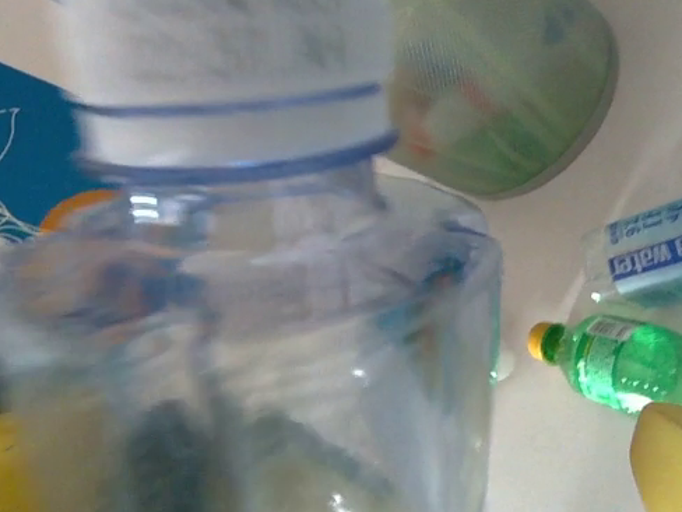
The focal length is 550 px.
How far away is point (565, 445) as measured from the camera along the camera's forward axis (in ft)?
1.34

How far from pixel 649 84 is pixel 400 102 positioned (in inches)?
8.53

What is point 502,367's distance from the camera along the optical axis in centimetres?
46.6

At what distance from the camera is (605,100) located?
453mm

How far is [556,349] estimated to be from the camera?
0.40 metres

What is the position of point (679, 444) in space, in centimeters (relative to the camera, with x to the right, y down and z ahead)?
(5.1, 2.8, 8.1)

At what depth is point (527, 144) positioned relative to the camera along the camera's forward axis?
448mm

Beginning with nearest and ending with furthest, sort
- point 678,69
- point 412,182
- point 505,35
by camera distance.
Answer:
point 505,35 → point 678,69 → point 412,182

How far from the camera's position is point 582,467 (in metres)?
0.40

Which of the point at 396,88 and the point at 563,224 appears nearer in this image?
the point at 396,88

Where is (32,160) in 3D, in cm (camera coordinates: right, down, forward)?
(-39.0, -12.1, 69.9)

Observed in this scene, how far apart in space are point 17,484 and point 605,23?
1.751ft

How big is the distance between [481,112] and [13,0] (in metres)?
0.63

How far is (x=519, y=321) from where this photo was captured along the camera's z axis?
0.47 meters

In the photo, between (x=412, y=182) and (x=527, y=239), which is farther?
(x=412, y=182)

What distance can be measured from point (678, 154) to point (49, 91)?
718 mm

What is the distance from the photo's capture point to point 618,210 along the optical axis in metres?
0.43

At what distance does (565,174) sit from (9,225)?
0.64 meters

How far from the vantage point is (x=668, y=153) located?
40.6cm

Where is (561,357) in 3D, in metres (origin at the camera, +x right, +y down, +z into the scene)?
(0.155, 0.071, 0.384)

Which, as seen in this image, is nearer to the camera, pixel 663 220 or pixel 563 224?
pixel 663 220

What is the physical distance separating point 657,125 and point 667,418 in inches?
16.15

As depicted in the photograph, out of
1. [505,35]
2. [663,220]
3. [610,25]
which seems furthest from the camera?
[610,25]
